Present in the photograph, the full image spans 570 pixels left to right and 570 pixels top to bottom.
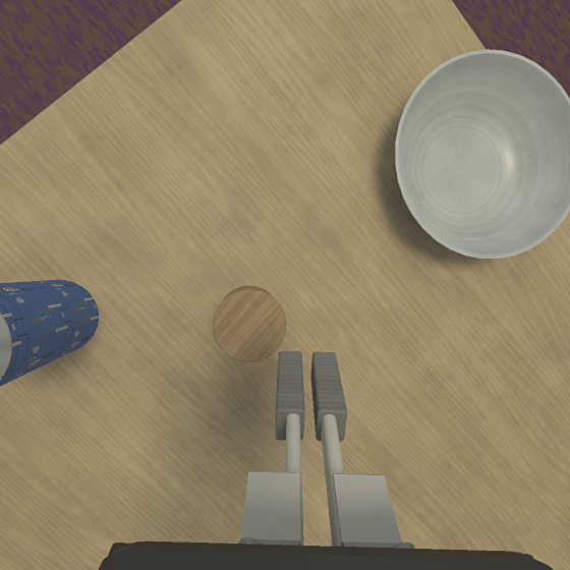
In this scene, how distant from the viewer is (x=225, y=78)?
30.7cm

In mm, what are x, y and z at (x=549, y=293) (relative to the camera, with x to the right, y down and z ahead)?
(284, 9, 357)

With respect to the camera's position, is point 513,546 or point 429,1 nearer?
point 429,1

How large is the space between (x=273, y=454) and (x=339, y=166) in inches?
11.48

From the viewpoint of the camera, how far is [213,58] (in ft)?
1.000

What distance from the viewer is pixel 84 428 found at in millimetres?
309

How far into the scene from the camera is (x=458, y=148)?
33.2 cm

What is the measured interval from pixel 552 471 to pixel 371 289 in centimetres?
29.4

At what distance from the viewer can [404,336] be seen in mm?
340

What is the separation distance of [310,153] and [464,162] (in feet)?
0.513

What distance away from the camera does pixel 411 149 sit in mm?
319

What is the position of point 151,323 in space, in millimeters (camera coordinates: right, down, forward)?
(-125, 36, 311)

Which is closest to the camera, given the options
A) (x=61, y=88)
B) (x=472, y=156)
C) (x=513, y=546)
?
(x=472, y=156)

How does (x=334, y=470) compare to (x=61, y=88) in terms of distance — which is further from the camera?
(x=61, y=88)

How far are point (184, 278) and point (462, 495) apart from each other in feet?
1.216

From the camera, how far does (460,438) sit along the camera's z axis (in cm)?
35.4

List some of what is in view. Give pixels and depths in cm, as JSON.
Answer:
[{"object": "bowl", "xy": [487, 154], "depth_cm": 33.6}, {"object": "cylinder", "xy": [249, 324], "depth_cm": 26.3}, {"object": "can", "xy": [42, 324], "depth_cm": 21.8}]

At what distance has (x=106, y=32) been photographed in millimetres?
1002
